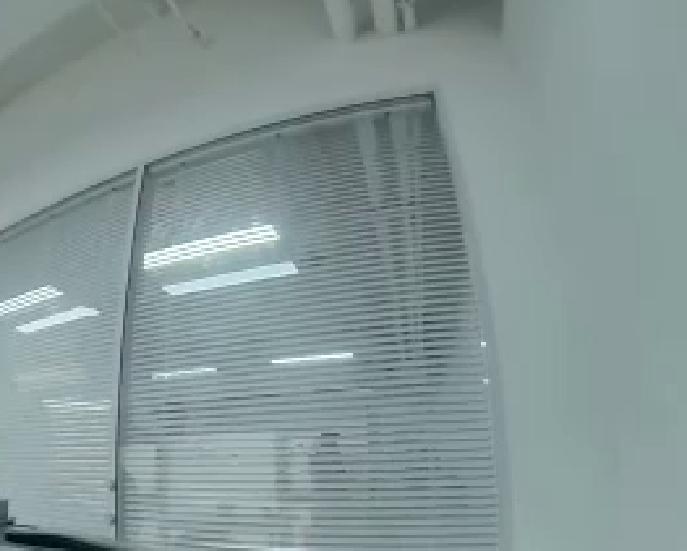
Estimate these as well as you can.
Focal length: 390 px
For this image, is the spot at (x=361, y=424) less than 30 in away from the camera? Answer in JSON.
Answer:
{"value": false}
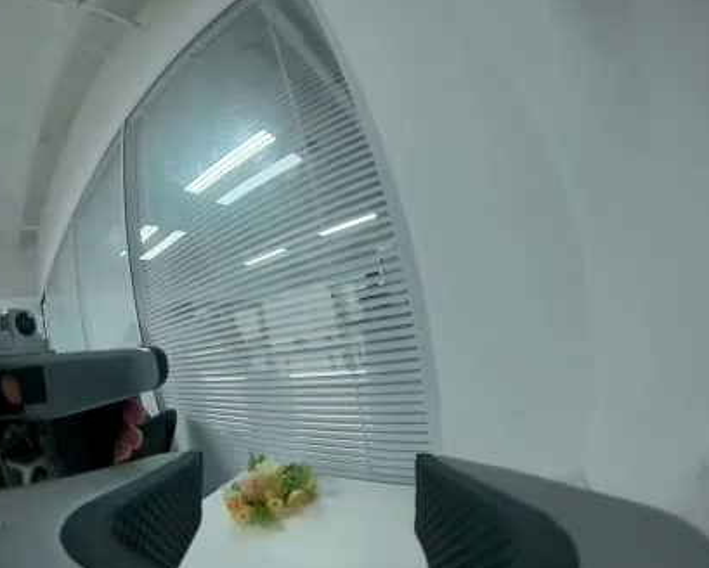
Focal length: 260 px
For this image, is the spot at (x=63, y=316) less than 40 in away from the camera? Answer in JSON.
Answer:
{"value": false}
